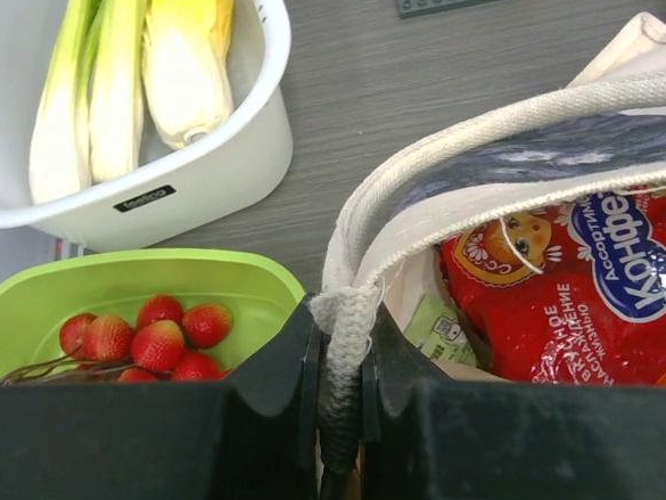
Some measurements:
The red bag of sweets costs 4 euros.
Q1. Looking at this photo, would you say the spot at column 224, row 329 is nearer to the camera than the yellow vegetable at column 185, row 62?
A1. yes

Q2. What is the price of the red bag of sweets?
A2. The red bag of sweets costs 4 euros.

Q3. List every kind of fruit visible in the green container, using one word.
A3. Strawberries

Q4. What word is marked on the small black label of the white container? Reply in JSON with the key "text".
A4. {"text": "feeling"}

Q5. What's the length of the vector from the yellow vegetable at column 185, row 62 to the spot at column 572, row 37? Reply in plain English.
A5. Straight line: 37.1 centimeters.

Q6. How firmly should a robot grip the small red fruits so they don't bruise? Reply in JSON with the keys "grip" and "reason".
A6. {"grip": "gentle", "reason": "the fruits are soft and easily squashed"}

